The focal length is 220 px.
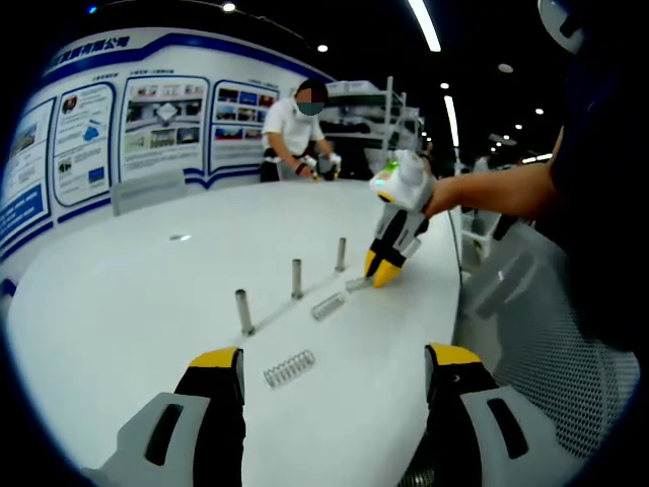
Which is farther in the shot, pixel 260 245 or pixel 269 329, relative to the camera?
pixel 260 245

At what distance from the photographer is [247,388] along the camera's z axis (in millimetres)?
159

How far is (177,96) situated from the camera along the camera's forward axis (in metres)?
1.265

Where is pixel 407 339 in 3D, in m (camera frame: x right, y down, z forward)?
(0.093, 0.109, 0.233)

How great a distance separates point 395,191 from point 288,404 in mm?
270

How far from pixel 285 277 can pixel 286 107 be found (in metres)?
1.387

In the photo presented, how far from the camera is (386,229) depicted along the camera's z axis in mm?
332

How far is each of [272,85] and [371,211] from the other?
2.499 metres

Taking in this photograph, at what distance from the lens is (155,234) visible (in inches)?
17.56

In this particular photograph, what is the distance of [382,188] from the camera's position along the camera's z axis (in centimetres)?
27.2

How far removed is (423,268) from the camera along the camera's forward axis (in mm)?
404

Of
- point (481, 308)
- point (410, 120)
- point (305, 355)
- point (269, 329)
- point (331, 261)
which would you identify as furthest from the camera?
point (410, 120)

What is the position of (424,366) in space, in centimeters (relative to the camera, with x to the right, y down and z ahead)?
(10.3, 12.9, 19.4)

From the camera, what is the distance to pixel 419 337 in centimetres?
23.6

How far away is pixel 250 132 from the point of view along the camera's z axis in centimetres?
216.3

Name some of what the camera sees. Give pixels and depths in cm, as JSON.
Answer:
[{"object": "person", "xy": [300, 131], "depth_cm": 142.0}]

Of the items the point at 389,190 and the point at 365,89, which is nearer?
the point at 389,190

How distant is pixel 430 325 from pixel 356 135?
2398 mm
